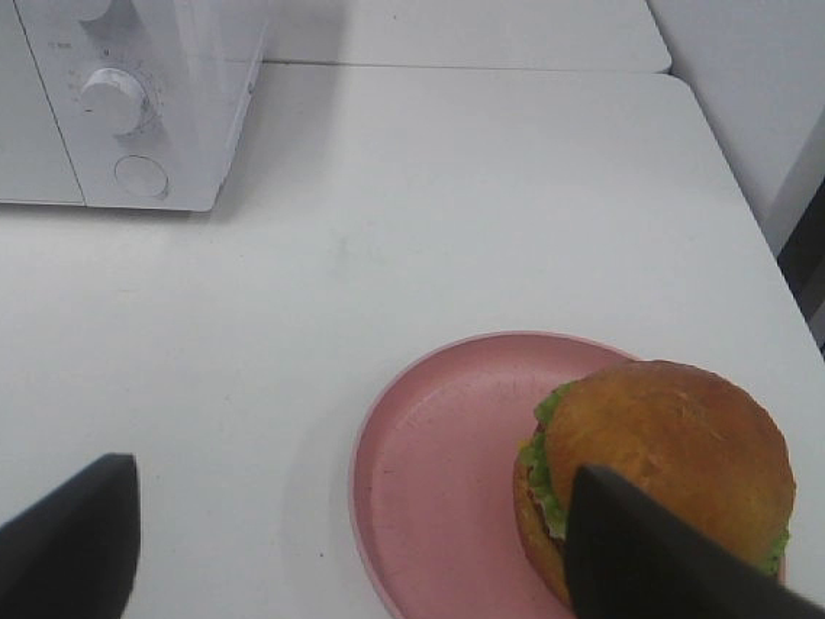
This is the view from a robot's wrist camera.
how far left or right do the fingers have to go to be in line with the burger at [666, 435] Answer: 5.0 inches right
Right or left: which way to slide the gripper toward the pink plate at [448, 479]? Answer: Right
How far forward must the end effector still travel before its fingertips draw even with the pink plate at [448, 479]? Answer: 8.9 inches
